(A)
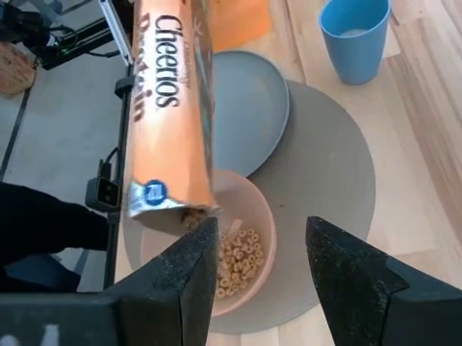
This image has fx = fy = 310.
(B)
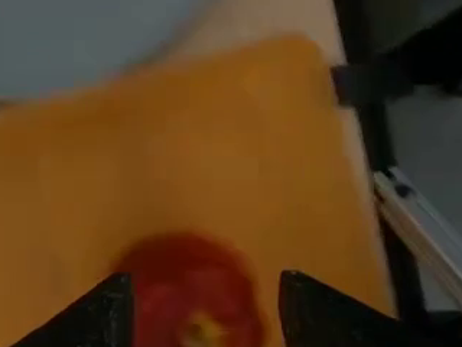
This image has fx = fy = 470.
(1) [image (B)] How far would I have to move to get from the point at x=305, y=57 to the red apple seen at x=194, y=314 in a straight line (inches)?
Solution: About 7.2 inches.
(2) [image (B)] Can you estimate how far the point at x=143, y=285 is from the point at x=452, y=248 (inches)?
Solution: Somewhere around 7.1 inches.
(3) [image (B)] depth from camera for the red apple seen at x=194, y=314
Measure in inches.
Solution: Looks like 8.0 inches.
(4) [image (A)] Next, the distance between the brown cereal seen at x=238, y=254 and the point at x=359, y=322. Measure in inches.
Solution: Straight line: 12.8 inches.
